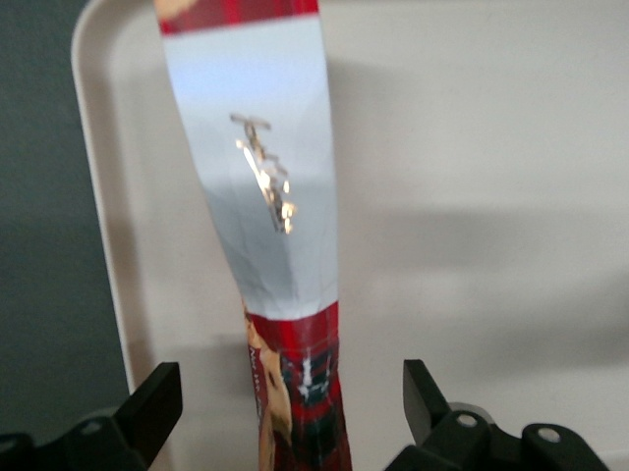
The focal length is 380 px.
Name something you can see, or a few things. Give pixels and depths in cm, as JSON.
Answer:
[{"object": "long dark-red-and-white cardboard cookie box", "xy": [280, 226], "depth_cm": 9.2}]

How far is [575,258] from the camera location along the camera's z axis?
202 millimetres

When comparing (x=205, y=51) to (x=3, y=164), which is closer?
(x=205, y=51)

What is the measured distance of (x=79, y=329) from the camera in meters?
0.190

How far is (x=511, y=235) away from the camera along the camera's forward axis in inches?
7.75

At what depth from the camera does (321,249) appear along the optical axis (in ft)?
0.318

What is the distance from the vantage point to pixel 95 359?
19.3 centimetres

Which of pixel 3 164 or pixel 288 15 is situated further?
pixel 3 164

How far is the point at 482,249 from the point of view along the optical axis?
0.646 ft

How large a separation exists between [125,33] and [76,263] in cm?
10.8

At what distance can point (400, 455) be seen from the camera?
8.3cm

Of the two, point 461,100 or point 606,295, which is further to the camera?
point 606,295

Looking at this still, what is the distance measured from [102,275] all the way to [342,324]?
12.2 centimetres

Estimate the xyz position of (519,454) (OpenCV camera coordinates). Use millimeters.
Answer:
(51, 54, 96)

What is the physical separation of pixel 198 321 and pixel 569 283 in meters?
0.197

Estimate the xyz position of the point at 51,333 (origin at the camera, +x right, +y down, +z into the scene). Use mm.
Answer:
(-133, 46, 189)

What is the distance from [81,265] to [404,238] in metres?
0.159

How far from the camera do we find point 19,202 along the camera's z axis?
0.176 meters
